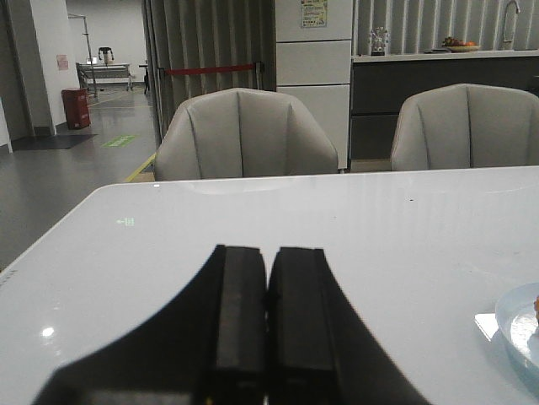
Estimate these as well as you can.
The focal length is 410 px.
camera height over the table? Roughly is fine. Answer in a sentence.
The camera is at 267 millimetres.
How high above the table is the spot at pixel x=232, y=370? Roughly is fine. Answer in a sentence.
It's 215 millimetres up.
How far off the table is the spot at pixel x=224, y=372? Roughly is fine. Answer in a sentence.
Its height is 215 millimetres.
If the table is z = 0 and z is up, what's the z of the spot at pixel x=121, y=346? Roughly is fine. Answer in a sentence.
It's 221 millimetres up.
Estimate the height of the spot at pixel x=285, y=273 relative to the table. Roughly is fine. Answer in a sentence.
It's 216 millimetres up.
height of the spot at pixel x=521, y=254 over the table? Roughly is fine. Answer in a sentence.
It's 0 millimetres up.
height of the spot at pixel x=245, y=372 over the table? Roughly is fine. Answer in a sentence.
Its height is 215 millimetres.
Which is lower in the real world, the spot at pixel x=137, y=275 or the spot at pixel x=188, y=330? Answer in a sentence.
The spot at pixel x=137, y=275 is lower.
